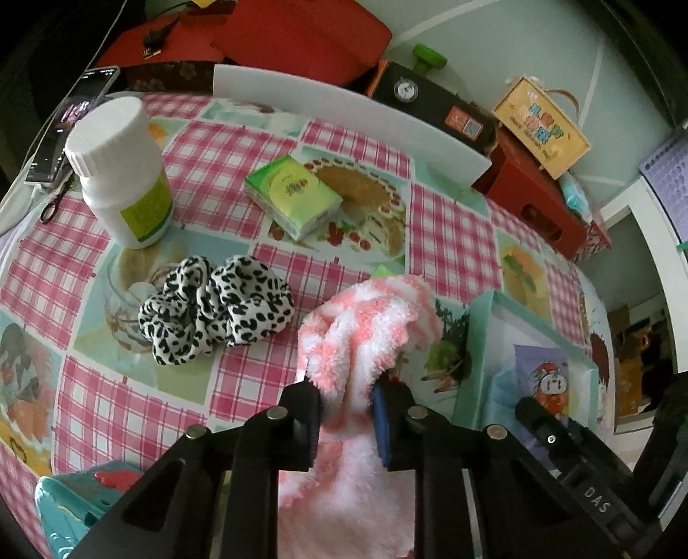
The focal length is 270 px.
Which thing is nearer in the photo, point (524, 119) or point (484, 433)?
point (484, 433)

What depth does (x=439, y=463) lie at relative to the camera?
2.14 inches

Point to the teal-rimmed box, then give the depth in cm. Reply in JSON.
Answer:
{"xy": [480, 344], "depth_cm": 18.2}

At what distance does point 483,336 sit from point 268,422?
0.171m

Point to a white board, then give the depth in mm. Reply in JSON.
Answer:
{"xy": [344, 112], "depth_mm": 272}

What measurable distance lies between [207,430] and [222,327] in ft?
0.253

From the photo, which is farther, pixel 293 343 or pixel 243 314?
pixel 293 343

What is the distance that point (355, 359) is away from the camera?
102 millimetres

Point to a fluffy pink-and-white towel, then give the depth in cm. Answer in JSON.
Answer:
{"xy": [366, 327], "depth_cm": 10.5}

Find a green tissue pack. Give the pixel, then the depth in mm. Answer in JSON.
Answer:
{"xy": [293, 196], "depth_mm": 176}

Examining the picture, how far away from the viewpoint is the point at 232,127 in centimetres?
20.9

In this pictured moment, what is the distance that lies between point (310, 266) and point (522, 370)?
17.1 cm

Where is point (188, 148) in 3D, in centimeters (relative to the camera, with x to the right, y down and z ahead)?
(-14.4, -13.7, 18.7)

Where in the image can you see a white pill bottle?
(121, 172)

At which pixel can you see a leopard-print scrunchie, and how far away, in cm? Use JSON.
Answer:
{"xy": [215, 308], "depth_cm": 12.7}

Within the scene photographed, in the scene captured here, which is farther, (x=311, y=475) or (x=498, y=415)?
(x=498, y=415)

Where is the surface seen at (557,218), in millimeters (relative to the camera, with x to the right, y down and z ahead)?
(436, -156, 386)

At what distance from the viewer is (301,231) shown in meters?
0.180

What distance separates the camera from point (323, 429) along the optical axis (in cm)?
10.0

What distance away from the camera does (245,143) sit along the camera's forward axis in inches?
8.15

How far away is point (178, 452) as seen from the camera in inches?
2.15

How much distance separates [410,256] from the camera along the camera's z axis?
0.221 m

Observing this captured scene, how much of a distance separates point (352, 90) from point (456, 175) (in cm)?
18.7
